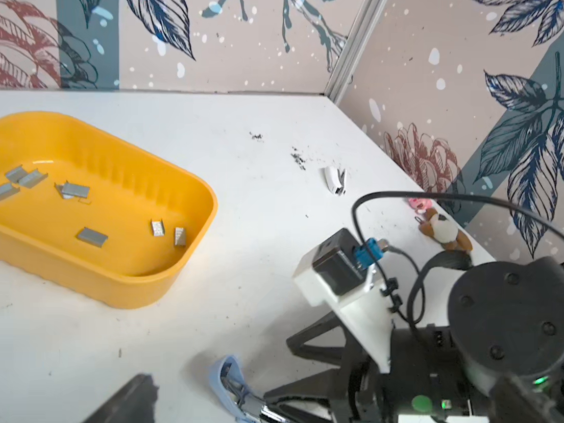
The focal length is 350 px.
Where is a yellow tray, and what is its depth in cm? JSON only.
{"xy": [148, 260], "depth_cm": 39.3}
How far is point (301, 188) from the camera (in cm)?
61.8
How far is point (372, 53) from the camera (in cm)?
91.6
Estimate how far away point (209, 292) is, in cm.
40.1
